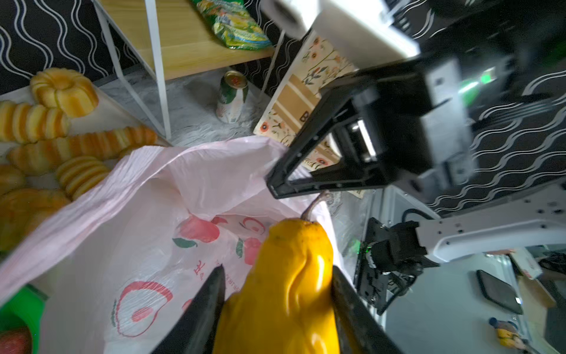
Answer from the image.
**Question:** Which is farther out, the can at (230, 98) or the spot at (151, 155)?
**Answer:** The can at (230, 98)

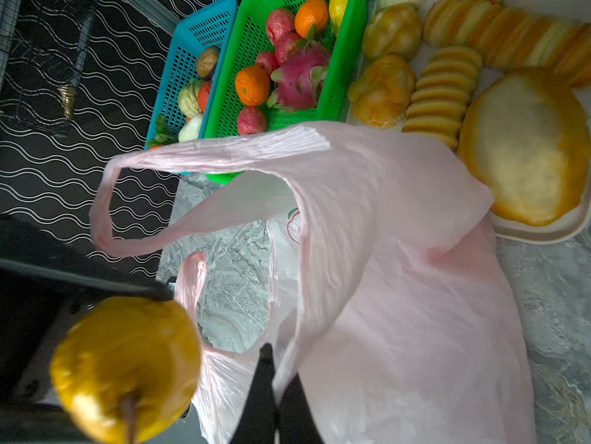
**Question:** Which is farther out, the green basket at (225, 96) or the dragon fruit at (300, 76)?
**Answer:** The green basket

